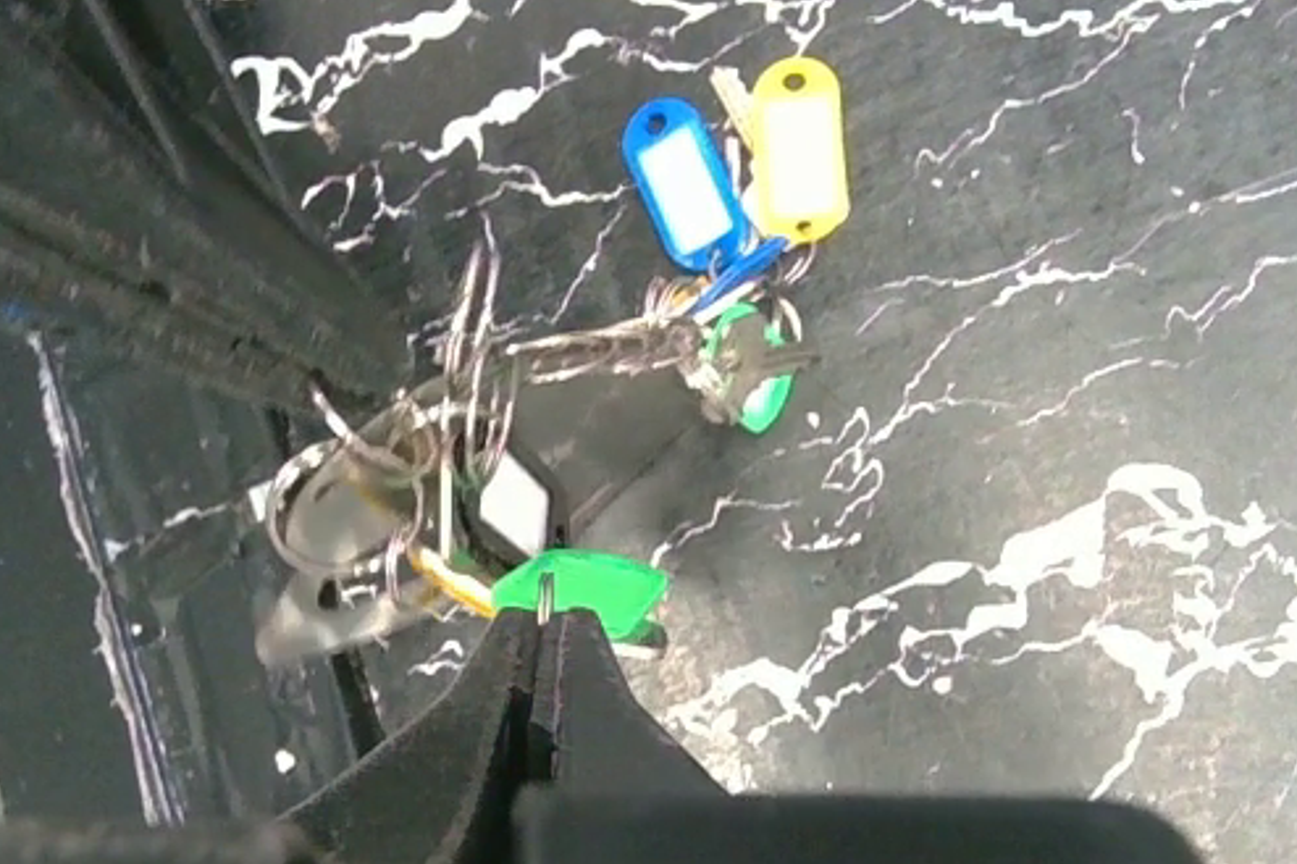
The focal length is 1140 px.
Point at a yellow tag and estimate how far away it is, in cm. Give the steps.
Pixel: (799, 151)
Opposite edges: (792, 58), (803, 242)
Span in the image = √((803 - 792)² + (242 - 58)²) = 184 px
True span ≈ 4.6 cm
Distance = focal length · true span / span in the image = 1140 · 4.6 / 184 = 28.5 cm
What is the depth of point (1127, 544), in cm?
26.6
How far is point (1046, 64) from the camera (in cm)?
27.7
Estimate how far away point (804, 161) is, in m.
0.280
